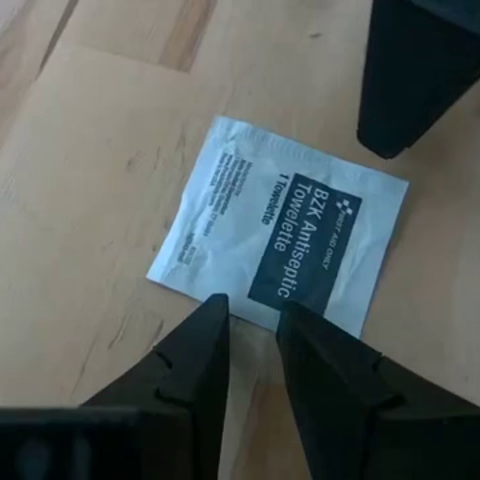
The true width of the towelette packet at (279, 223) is 5 centimetres.
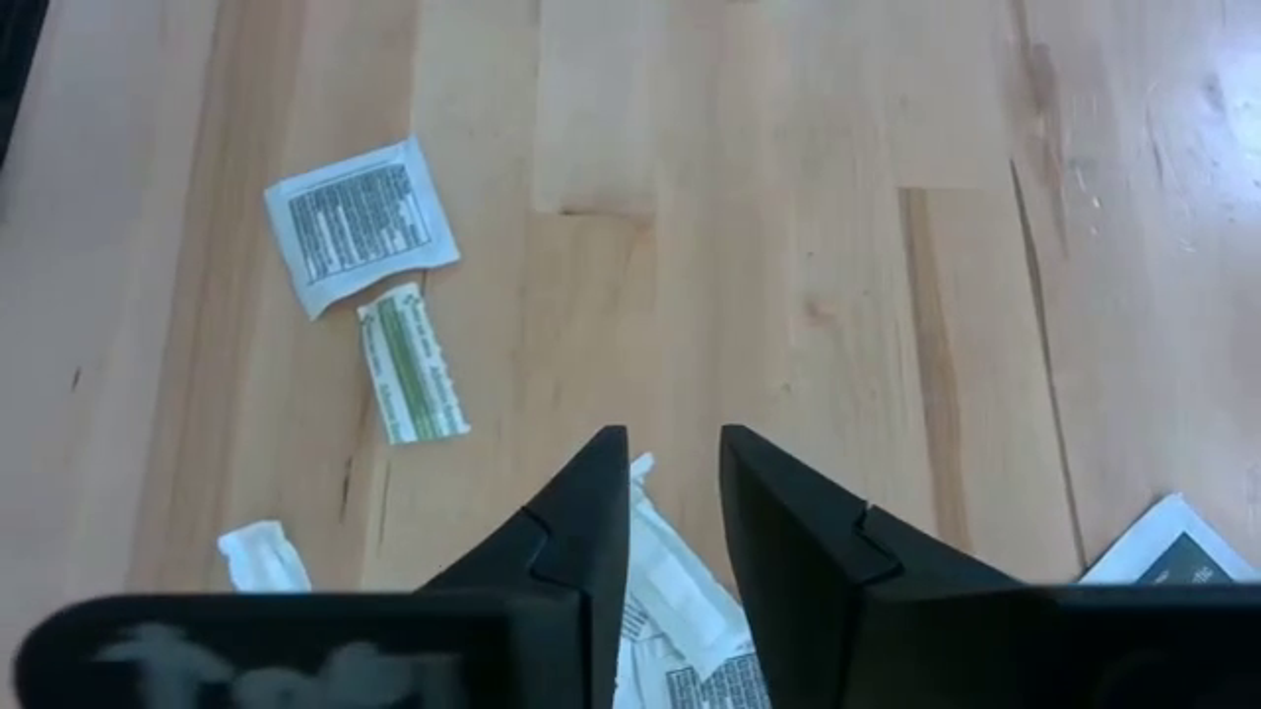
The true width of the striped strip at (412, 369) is 2 centimetres.
